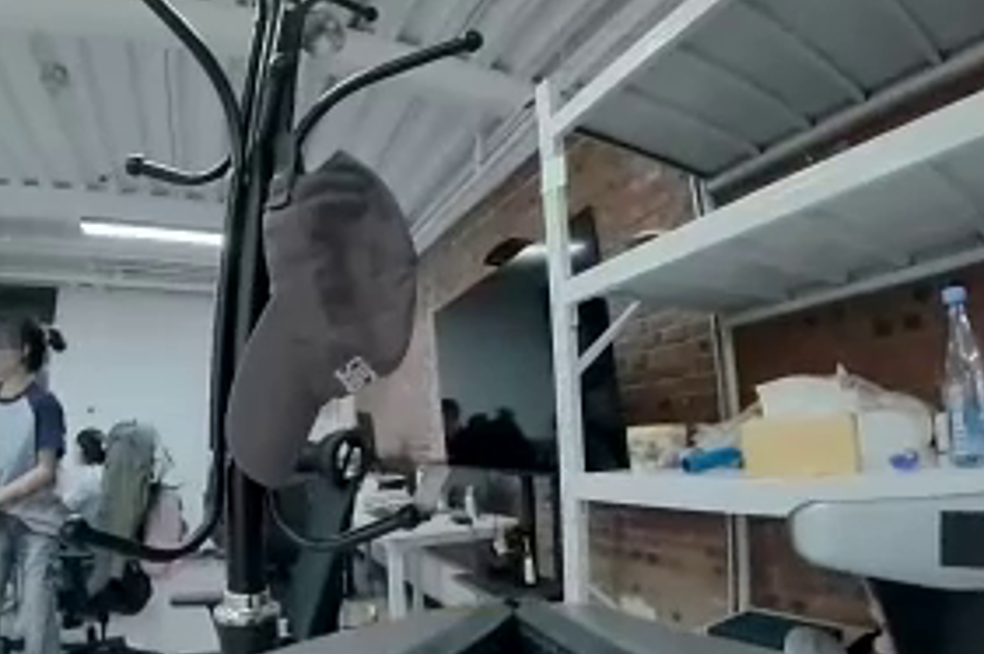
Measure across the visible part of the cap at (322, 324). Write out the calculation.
Physical span ≈ 11.8 cm
Endpoints: (259, 312), (411, 341)
Span in pixels = √((411 - 259)² + (341 - 312)²) = 155 px
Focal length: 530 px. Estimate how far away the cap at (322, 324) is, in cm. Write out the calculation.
Distance = focal length × physical span / span in pixels = 530 × 11.8 / 155 = 40.3 cm
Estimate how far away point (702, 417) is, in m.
1.636
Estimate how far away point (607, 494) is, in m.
0.999
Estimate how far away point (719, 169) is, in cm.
149.2
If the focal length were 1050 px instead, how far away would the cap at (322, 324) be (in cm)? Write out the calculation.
Distance = focal length × physical span / span in pixels = 1050 × 11.8 / 155 = 79.9 cm
